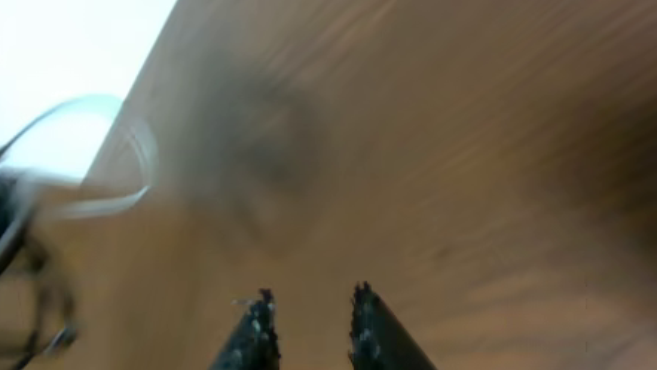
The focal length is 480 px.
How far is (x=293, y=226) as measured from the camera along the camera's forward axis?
0.295 m

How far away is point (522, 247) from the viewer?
172 millimetres

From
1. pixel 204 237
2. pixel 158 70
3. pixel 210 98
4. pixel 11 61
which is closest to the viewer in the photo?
pixel 204 237

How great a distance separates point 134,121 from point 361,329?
0.711 metres

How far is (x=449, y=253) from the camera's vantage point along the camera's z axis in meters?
0.197

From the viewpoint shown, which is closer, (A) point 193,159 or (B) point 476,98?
(B) point 476,98

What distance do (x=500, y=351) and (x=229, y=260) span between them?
9.05 inches

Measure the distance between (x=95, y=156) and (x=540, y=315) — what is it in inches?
38.49

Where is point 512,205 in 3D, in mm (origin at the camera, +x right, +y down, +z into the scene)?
(66, 7, 178)

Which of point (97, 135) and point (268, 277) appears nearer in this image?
point (268, 277)

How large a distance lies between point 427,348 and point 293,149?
0.515 feet

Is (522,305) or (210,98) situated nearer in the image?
(522,305)

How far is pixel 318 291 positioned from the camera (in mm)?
262

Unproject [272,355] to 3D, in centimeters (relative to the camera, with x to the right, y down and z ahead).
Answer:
(-1.0, 3.1, 8.8)

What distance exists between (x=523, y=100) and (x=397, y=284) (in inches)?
3.65

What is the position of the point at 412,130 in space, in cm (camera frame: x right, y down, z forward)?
(3.8, -2.6, 22.6)

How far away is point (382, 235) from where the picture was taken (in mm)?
230

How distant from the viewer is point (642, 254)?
0.142 meters

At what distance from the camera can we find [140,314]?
0.517m

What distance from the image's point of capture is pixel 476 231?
18.9 cm

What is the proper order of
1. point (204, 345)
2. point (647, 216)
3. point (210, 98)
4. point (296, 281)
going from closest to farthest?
point (647, 216) < point (296, 281) < point (204, 345) < point (210, 98)

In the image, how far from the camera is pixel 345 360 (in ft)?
0.242
